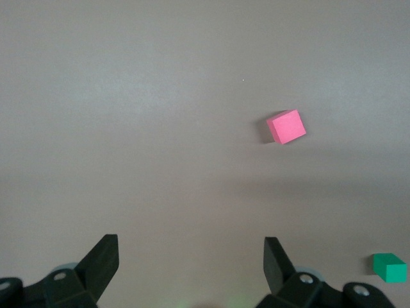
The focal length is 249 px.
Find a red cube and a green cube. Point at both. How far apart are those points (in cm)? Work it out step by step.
Red cube: pixel (285, 126), depth ≈ 55.5 cm
Green cube: pixel (390, 267), depth ≈ 61.0 cm
Offset across the image ≈ 43.9 cm
Depth offset = 61.0 − 55.5 = 5.5 cm
Total distance = √(offset across the image² + depth offset²) = √(43.9² + 5.5²) = 44.2 cm
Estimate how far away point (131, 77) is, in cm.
59.8
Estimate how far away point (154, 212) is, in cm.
65.3
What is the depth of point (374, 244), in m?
0.655
